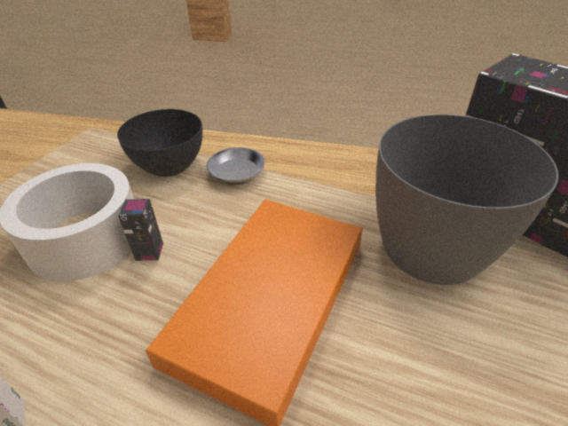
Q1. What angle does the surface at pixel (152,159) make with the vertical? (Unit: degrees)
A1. 10

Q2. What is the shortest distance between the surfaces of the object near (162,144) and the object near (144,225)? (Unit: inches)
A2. 3

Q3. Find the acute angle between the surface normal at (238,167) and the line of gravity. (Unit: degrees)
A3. 0

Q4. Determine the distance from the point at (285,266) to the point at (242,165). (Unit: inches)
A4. 7

